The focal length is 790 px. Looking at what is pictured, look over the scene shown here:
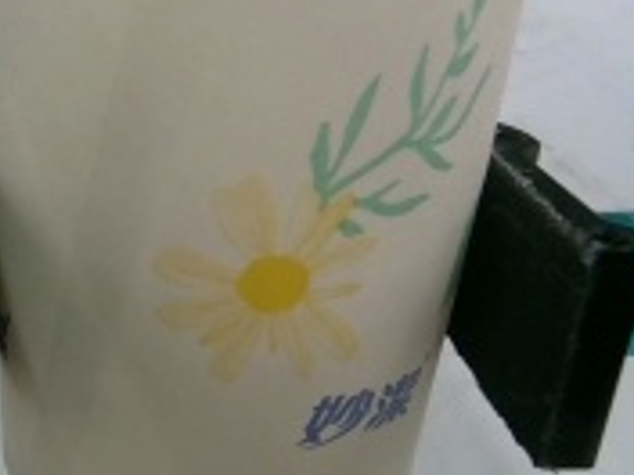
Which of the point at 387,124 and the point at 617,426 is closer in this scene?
the point at 387,124

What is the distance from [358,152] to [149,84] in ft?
0.058

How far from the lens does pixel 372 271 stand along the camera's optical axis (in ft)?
0.232

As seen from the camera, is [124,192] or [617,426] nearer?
[124,192]

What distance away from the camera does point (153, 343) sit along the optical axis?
0.223 ft

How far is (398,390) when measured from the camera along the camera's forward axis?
8.0cm

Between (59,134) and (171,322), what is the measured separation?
0.74 inches

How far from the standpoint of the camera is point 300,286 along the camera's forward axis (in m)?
0.068

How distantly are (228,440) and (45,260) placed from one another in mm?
24

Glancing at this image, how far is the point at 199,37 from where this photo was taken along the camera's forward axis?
0.059 meters

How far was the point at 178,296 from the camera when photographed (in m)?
0.066

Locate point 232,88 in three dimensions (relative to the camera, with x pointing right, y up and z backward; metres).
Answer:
(-0.007, 0.012, -0.060)

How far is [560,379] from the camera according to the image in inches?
3.02

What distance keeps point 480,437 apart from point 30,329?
0.149 m

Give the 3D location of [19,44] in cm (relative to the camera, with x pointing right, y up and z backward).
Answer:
(-2.5, 1.7, -6.3)

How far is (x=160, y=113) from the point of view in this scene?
0.061m

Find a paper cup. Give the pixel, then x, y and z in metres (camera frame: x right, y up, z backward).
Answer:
[253,145], at (-0.005, 0.007, -0.062)
